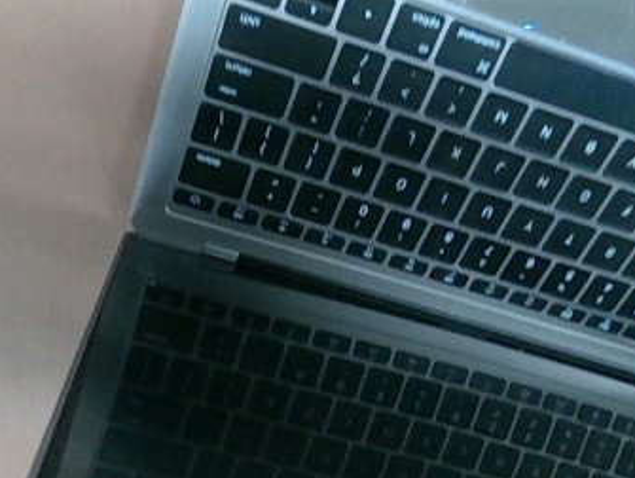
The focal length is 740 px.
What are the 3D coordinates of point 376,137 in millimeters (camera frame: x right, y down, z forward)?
(21, -38, 291)

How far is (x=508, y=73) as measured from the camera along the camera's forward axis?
0.284 metres

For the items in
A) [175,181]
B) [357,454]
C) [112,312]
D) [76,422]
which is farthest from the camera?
[175,181]

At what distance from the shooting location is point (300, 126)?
28.6 centimetres

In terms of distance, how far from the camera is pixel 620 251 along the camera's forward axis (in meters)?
0.324

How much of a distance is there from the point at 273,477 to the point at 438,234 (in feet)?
0.494

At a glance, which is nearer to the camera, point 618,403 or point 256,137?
point 256,137

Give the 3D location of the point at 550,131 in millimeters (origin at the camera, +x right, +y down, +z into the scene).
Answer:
(87, -40, 296)

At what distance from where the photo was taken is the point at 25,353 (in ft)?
1.083

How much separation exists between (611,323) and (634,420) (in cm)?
4.4

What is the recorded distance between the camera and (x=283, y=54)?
0.899 ft

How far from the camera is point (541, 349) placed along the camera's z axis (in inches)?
13.58

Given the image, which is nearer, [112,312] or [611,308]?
[112,312]

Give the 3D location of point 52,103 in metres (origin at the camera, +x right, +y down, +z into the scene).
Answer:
(-0.103, -0.053, 0.279)

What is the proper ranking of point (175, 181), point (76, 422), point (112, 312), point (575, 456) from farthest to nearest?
point (175, 181) → point (575, 456) → point (112, 312) → point (76, 422)

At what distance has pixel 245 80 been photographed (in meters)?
0.277

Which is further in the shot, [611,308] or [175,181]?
[611,308]

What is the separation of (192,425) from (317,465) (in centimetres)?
3.7

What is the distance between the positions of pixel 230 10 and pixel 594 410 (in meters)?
0.214

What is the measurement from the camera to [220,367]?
23.3cm

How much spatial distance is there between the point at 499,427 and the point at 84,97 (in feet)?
0.646

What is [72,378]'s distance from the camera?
7.48 inches

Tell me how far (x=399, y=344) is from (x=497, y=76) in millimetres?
107
